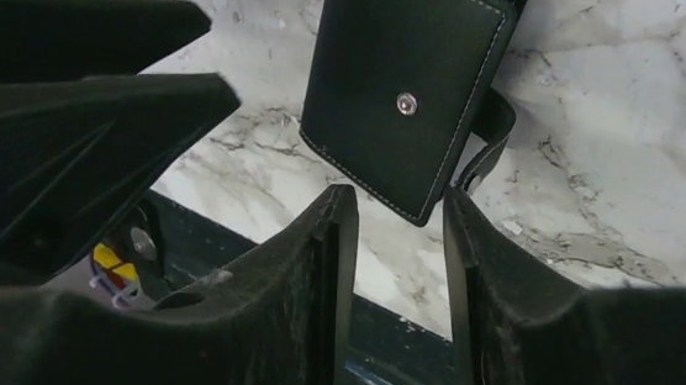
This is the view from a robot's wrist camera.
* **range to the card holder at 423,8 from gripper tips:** 0.069 m
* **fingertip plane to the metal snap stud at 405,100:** 0.056 m
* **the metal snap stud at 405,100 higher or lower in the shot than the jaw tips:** higher
